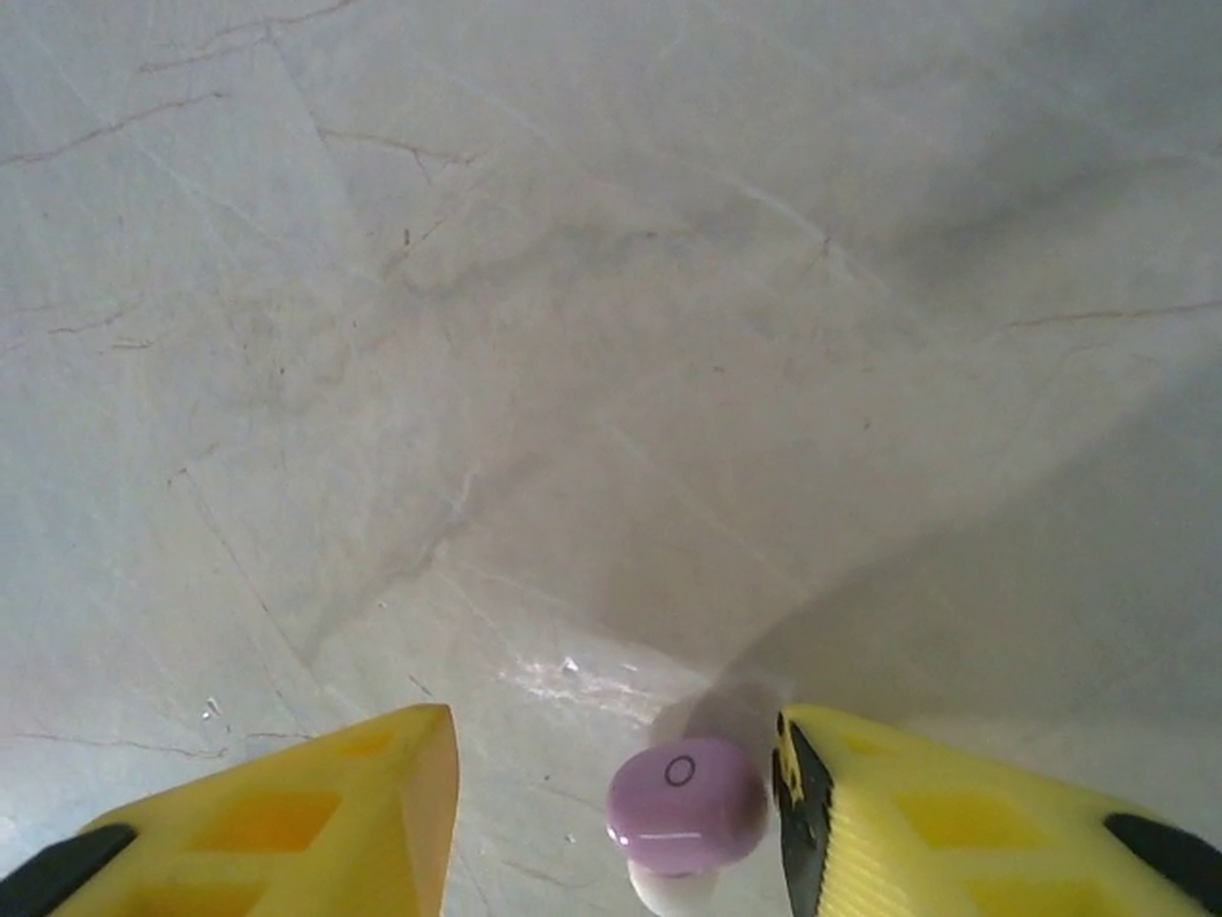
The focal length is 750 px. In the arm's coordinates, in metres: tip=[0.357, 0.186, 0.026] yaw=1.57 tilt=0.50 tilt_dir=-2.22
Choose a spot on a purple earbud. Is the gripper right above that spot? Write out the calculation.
Purple earbud: at (684, 799)
Going straight down, the gripper lands at: (653, 695)
Gap right in the image: about 0.009 m
Gap up in the image: about -0.008 m
Image right, in the arm's axes = (cos(yaw), sin(yaw)) = (cos(1.57), sin(1.57)) = (0.001, 1.000)
Image up, in the arm's axes = (-sin(yaw), cos(yaw)) = (-1.000, 0.001)
Move = gap right * image right + gap up * image up = 0.009 * (0.001, 1.000) + (-0.008) * (-1.000, 0.001) = (0.008, 0.009) m
New position = tip + move = (0.357, 0.186) + (0.008, 0.009) = (0.365, 0.195) m
Length of the move = sqrt(0.008^2 + 0.009^2) = 0.012 m
Lined up (within 0.02 m)? 0.012 < 0.02, so yes
